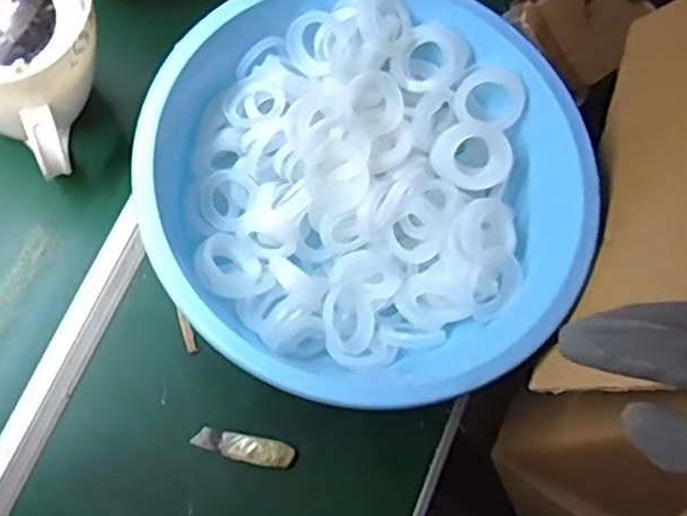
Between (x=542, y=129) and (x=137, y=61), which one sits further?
(x=137, y=61)

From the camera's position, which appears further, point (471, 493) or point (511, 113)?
point (471, 493)

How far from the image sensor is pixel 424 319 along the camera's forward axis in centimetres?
65.1

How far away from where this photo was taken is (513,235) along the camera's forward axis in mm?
630

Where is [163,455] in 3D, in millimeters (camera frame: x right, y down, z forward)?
(-165, 181, 612)

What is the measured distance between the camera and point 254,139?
0.632 metres

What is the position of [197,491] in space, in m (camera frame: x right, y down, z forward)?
(-0.133, 0.212, 0.612)

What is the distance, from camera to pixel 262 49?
0.643 m

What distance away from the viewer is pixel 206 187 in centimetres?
65.3

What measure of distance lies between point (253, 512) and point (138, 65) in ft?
1.575

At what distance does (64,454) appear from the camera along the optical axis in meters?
0.581

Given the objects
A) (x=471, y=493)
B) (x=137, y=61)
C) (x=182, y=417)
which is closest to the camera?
(x=182, y=417)

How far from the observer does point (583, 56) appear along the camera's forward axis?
32.07 inches

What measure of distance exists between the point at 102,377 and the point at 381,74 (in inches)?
14.77

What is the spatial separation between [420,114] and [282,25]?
0.151m

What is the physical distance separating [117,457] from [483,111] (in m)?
0.468

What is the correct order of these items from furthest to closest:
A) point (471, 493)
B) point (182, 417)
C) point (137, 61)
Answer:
1. point (471, 493)
2. point (137, 61)
3. point (182, 417)

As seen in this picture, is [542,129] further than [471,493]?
No

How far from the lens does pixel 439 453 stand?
0.672m

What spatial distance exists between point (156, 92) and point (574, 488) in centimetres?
55.2

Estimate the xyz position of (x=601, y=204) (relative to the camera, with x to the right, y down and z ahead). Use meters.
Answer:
(0.199, -0.043, 0.624)

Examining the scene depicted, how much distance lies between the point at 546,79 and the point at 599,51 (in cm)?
21.8

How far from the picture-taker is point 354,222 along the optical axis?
0.641 m
